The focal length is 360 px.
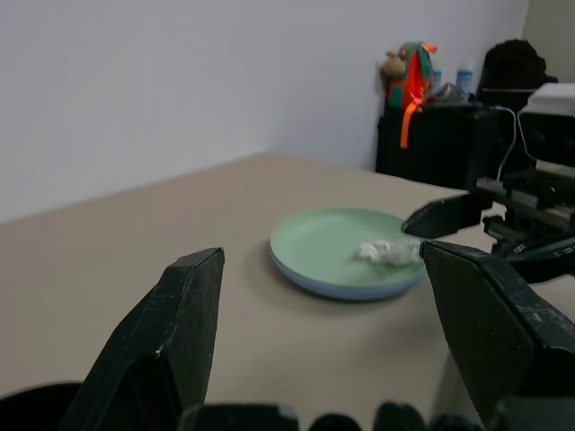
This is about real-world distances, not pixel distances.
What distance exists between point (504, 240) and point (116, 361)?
0.268 metres

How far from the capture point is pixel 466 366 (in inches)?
3.21

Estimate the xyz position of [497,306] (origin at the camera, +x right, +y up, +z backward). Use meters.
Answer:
(0.041, -0.018, -0.069)

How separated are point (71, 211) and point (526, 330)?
0.634 m

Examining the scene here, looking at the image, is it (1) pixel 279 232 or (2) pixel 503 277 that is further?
(1) pixel 279 232

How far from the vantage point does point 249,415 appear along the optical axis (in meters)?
0.050

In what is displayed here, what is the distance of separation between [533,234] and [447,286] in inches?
7.46

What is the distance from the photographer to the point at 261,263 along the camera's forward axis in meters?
0.420

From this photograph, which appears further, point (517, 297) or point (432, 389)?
point (432, 389)

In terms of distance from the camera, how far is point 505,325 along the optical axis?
0.067 meters

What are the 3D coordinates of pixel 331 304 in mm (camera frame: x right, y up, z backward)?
(44, -87, -352)

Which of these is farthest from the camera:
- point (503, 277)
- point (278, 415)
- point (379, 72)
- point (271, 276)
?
point (379, 72)

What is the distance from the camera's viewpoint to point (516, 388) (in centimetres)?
6.5

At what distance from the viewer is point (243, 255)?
1.433ft

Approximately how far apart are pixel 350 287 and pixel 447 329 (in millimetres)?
256

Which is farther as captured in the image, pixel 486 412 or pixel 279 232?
pixel 279 232

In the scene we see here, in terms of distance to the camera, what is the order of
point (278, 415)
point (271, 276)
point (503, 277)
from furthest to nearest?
1. point (271, 276)
2. point (503, 277)
3. point (278, 415)

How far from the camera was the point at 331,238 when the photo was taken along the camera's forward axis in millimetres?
462

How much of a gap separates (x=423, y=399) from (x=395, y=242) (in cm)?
20.7

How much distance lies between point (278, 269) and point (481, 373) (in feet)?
1.109

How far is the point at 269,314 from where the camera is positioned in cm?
33.7

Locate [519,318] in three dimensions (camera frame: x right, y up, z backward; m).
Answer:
(0.042, -0.018, -0.064)

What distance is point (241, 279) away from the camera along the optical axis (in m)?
0.389
